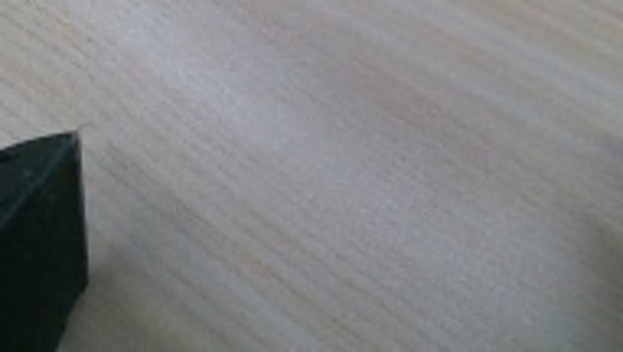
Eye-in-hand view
Question: distance from the surface at [76, 27] to the surface at [24, 83]?
a. 1.4 centimeters b. 2.5 centimeters c. 4.6 centimeters d. 8.4 centimeters
Answer: a

Question: Which of these two is further from the camera: the surface at [406, 27], the surface at [57, 246]?
a. the surface at [57, 246] b. the surface at [406, 27]
Answer: b

Question: Is the surface at [373, 174] more distant from the camera than 27 centimeters?
a. No b. Yes
Answer: a

